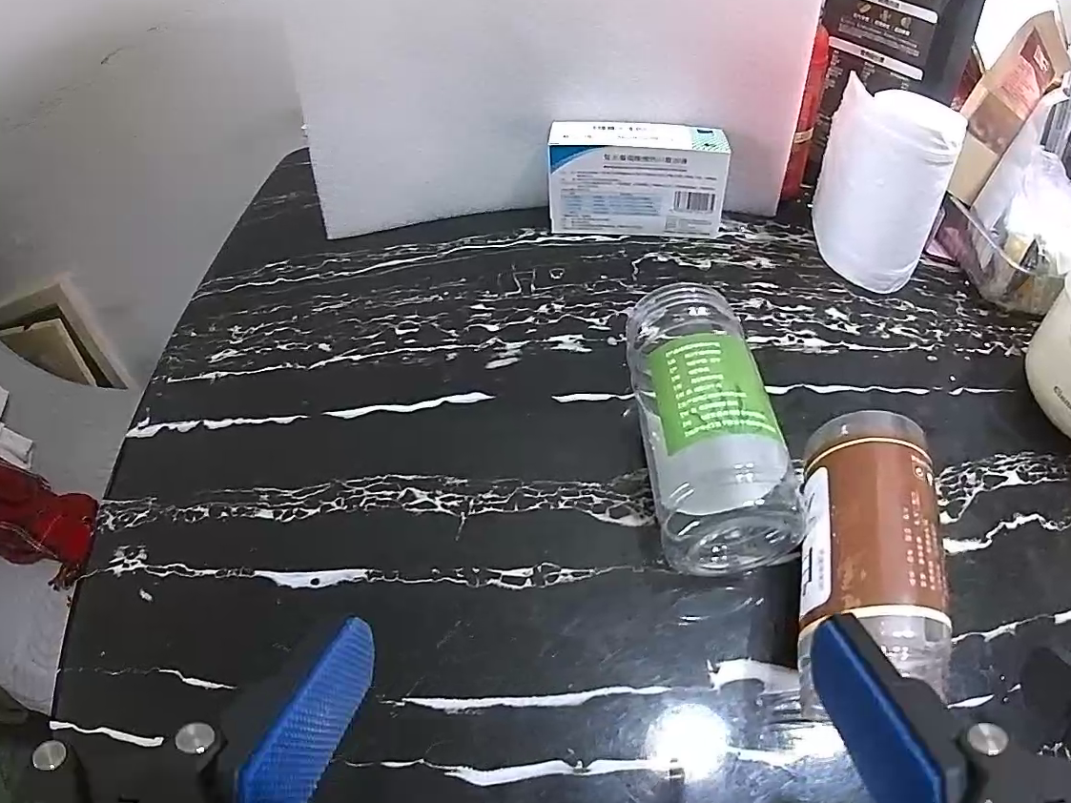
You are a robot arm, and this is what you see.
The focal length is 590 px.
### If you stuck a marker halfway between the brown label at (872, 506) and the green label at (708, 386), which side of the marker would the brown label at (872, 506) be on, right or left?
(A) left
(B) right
(B)

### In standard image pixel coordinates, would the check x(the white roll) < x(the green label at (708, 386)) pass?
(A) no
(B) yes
(A)

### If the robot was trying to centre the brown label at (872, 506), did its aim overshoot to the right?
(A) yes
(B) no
(B)

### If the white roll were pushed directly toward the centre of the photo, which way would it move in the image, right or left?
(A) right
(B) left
(B)

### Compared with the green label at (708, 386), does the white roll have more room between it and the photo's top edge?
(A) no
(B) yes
(A)

